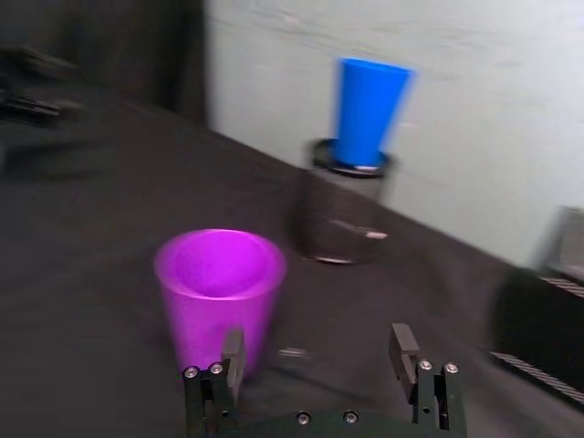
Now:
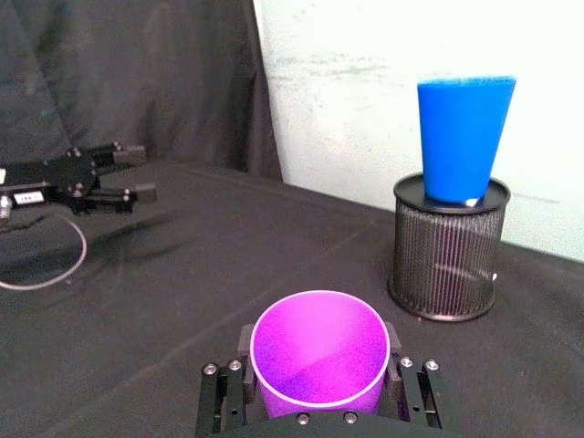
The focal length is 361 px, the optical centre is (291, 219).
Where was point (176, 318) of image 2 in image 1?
[90, 237]
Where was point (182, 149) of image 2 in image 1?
[105, 74]
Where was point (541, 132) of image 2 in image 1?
[441, 125]
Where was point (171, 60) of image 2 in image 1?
out of view
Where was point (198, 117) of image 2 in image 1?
[127, 42]
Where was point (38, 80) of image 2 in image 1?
out of view
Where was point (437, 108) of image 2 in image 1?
[353, 82]
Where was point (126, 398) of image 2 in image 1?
[36, 299]
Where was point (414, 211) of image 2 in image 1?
[322, 167]
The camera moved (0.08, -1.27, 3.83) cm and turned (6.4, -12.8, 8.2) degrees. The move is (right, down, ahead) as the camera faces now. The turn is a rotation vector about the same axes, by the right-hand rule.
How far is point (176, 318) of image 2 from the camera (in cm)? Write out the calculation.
Match in image 1: (90, 237)
Lens distortion: small
Without the rotation = (90, 237) rotated by (-6.4, 12.8, -8.2) degrees = (190, 295)
Disparity in y = 295 - 318 = -23 px
Pixels from centre = 295 - 219 = 76 px
Depth = (focal length * move down - pixels from centre * move ahead) / disparity = (361 * (-1.27) - 76 * 3.83) / (-23) = (-458.47 - 291.08) / (-23) = -749.55 / (-23) = 32.6 cm
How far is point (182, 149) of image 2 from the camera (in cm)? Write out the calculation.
Match in image 1: (105, 74)
Lens distortion: small
Without the rotation = (105, 74) rotated by (-6.4, 12.8, -8.2) degrees = (188, 148)
Disparity in x = 188 - 182 = 6 px, too small to triangulate
Depth by eye: about 85.6 cm
